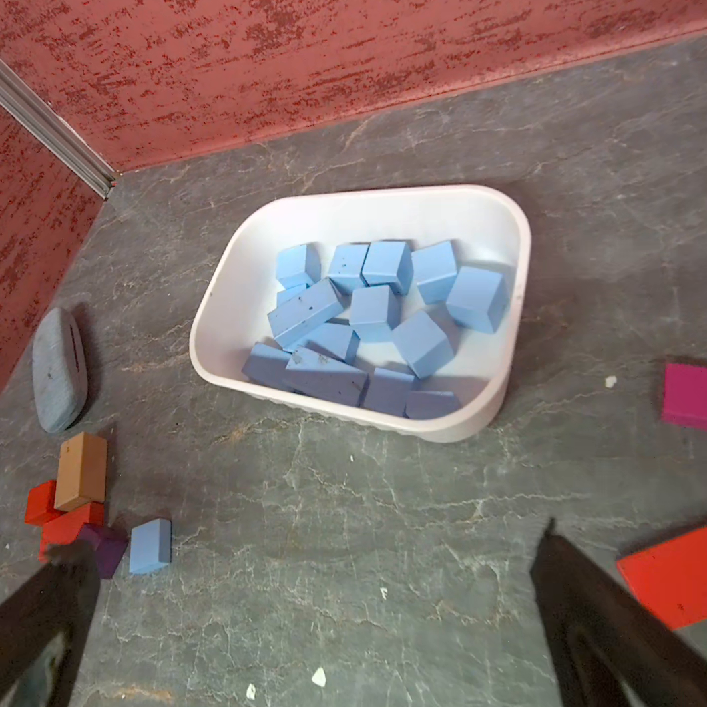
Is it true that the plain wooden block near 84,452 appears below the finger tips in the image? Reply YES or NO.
NO.
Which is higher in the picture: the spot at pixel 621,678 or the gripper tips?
In the picture, the gripper tips appear higher than the spot at pixel 621,678.
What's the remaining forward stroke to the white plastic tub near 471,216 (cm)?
About 25.3 centimeters.
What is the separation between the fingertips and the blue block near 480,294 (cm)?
Around 24.5 centimeters to the blue block near 480,294.
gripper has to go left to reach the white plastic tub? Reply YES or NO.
NO
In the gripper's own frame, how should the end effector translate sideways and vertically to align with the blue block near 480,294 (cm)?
Aligning the claw with the blue block near 480,294 in gripper coordinates takes 11.3 centimeters right and 3.7 centimeters down.
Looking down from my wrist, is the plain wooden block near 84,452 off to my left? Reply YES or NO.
YES
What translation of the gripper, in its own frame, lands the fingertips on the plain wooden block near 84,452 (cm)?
Move 21.0 centimeters left, 20.5 centimeters down and 25.3 centimeters forward.
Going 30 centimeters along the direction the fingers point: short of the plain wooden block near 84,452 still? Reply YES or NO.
NO
